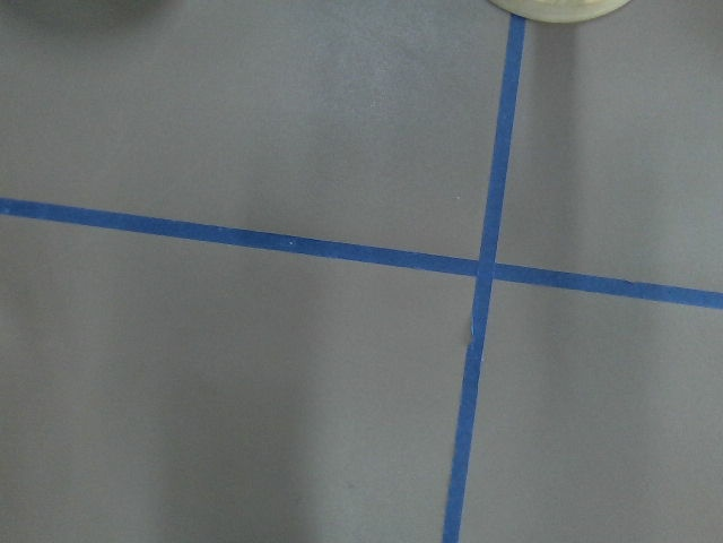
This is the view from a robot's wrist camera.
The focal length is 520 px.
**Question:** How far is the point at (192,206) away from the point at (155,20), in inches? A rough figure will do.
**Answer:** ~5 in

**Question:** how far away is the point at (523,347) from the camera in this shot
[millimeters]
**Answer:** ~315 mm

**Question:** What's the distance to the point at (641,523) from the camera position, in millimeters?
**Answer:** ~315 mm

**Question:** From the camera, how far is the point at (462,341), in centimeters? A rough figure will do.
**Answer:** ~31 cm

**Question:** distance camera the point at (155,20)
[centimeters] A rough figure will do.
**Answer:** ~31 cm

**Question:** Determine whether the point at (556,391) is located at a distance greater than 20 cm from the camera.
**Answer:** Yes

